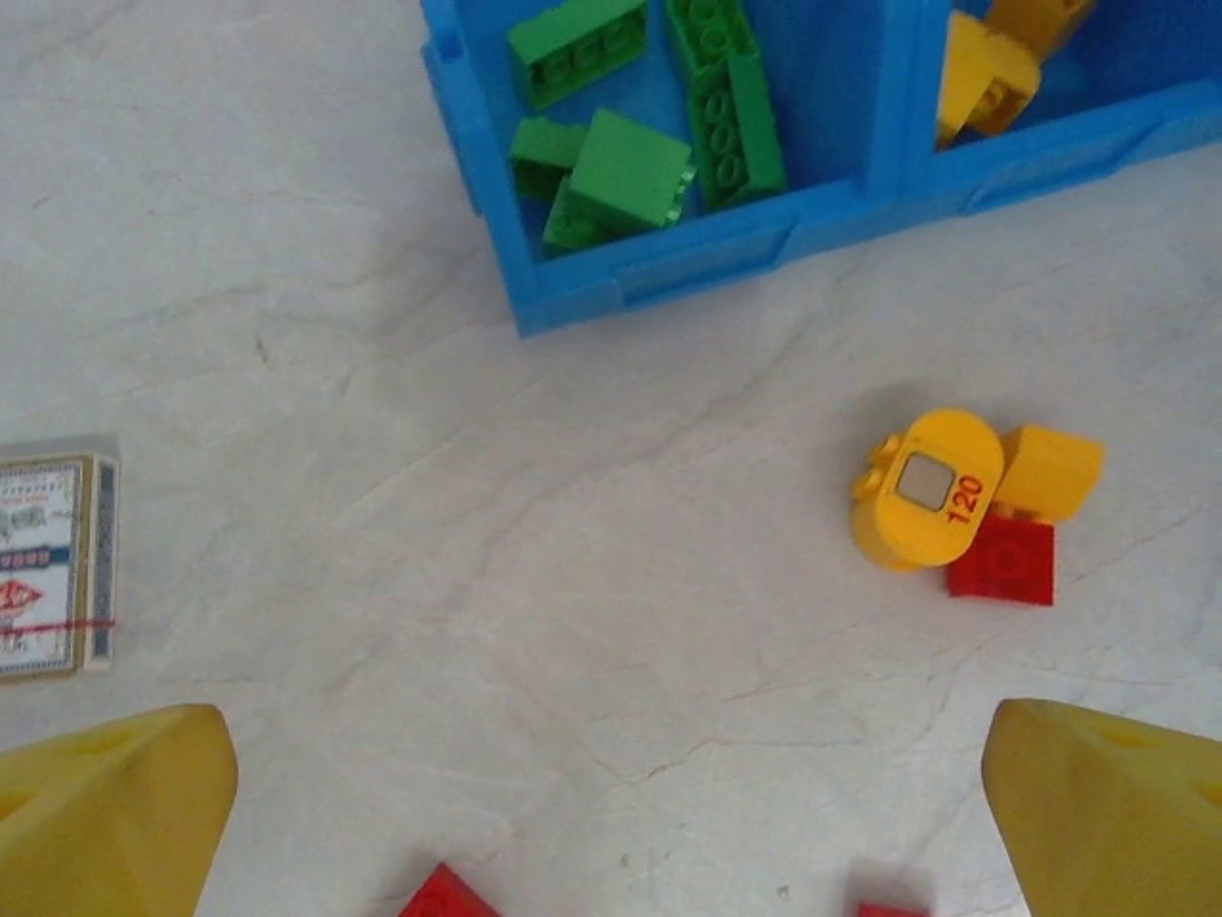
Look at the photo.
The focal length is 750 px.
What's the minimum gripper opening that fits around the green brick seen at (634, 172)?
~4.0 centimetres.
